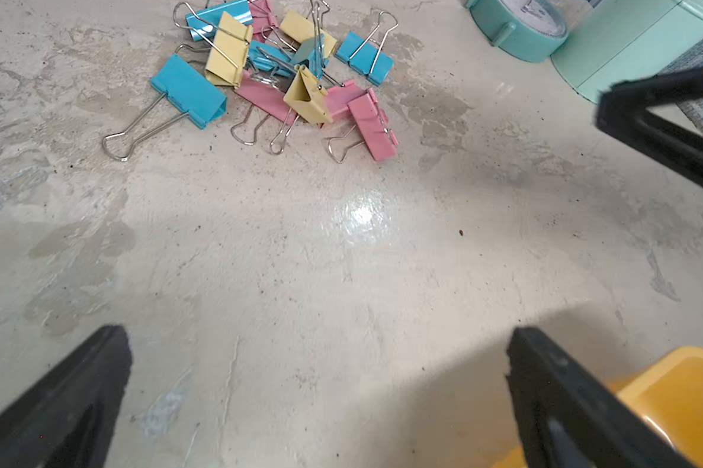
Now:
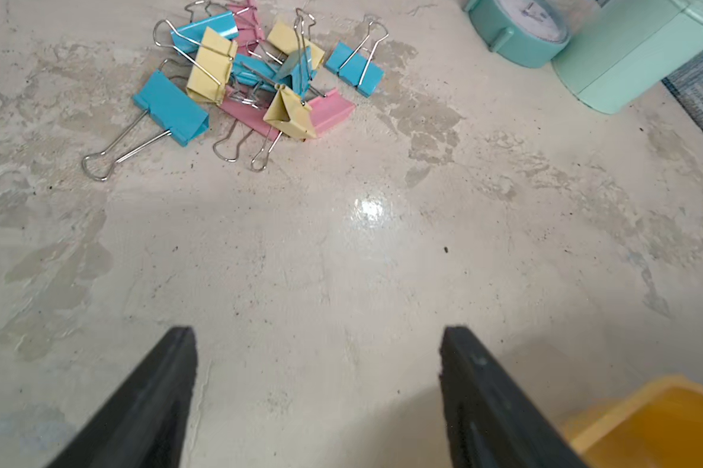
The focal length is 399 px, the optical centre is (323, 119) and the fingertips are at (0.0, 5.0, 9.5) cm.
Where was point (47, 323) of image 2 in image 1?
[73, 299]
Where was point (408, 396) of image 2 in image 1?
[433, 373]
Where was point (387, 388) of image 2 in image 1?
[412, 365]
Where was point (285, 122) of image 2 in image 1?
[305, 103]
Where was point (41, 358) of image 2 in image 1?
[68, 333]
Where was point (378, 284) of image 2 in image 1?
[398, 265]
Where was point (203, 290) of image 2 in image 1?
[227, 268]
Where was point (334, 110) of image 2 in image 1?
[347, 98]
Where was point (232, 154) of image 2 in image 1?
[250, 138]
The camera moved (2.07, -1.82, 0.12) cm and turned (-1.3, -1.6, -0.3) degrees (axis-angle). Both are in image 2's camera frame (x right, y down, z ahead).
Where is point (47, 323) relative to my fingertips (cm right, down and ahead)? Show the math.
In image 1: (73, 299)
Lens distortion: small
With the camera's turn undone = (73, 299) rotated by (1.3, 1.6, 0.3) degrees = (90, 284)
Disparity in x = 90 - 47 = 43 px
Pixels from centre = 90 - 323 = -233 px
Depth = (focal length × move right - pixels from centre × move ahead) / disparity = (399 × 2.07 - (-233) × 0.12) / 43 = (825.93 - (-27.96)) / 43 = 853.89 / 43 = 19.9 cm
Right of the camera ≈ -13.7 cm
Down from the camera ≈ 9.6 cm
From the fingertips = (right, down, depth) - fingertips = (-13.7, 9.6, 19.9) - (0.0, 5.0, 9.5) = (-13.7, 4.6, 10.4) cm
Between the fingers? no
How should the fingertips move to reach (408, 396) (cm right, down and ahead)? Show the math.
In image 1: (433, 373)
Lens distortion: small
With the camera's turn undone = (433, 373) rotated by (1.3, 1.6, 0.3) degrees = (442, 363)
Disparity in x = 442 - 408 = 34 px
Pixels from centre = 442 - 323 = 119 px
Depth = (focal length × move right - pixels from centre × move ahead) / disparity = (399 × 2.07 - 119 × 0.12) / 34 = (825.93 - 14.28) / 34 = 811.65 / 34 = 23.9 cm
Right of the camera ≈ 5.2 cm
Down from the camera ≈ 15.6 cm
From the fingertips = (right, down, depth) - fingertips = (5.2, 15.6, 23.9) - (0.0, 5.0, 9.5) = (5.2, 10.6, 14.4) cm
Between the fingers? no
